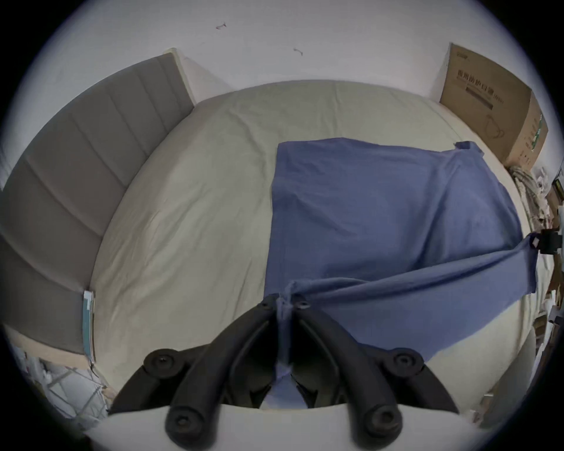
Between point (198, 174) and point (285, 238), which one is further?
point (198, 174)

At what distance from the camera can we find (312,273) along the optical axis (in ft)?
0.559

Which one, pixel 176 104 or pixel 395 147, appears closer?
pixel 395 147

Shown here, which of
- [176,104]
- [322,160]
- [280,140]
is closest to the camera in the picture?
[322,160]

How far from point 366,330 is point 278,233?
148mm

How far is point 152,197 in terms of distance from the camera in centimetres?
28.8

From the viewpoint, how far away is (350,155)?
262 mm

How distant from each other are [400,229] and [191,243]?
28.4 cm

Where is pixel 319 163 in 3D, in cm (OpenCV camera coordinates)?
(6.1, -10.2, 25.7)

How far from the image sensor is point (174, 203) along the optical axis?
10.30 inches

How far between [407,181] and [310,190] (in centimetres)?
17.0

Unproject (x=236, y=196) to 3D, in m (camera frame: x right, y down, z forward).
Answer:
(-0.069, -0.045, 0.244)

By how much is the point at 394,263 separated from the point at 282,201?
163mm

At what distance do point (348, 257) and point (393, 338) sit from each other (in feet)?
0.347

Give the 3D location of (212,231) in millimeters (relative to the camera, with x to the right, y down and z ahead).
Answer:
(-96, 7, 219)

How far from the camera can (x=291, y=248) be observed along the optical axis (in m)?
0.190

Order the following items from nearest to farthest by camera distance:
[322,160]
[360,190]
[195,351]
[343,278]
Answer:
[195,351] < [343,278] < [360,190] < [322,160]

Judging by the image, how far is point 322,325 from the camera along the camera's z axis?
7.0cm

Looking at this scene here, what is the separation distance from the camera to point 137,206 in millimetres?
287

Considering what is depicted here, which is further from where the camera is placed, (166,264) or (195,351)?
(166,264)

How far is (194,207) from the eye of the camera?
0.248m

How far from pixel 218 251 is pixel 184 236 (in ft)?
0.225

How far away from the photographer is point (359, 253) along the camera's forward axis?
17.4cm
